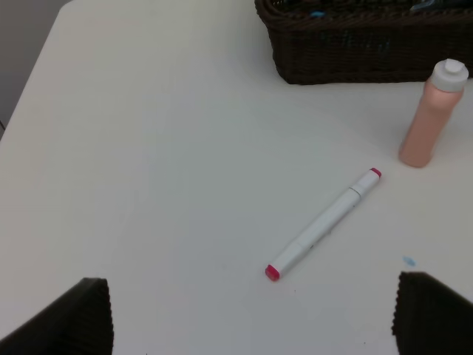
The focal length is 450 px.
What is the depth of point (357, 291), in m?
0.391
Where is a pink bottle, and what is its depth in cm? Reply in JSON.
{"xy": [444, 86], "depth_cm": 39.6}
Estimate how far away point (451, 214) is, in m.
0.433
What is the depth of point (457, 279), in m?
0.395
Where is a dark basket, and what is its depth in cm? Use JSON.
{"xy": [365, 41], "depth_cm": 47.2}
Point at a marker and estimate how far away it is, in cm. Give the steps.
Pixel: (326, 221)
Endpoints: (317, 217), (330, 230)
Span in the image = sqrt((330 - 317)**2 + (230 - 217)**2) = 18 px
Physical span ~ 1.7 cm
Distance = focal length * physical span / span in the image = 450 * 1.7 / 18 = 42.5 cm
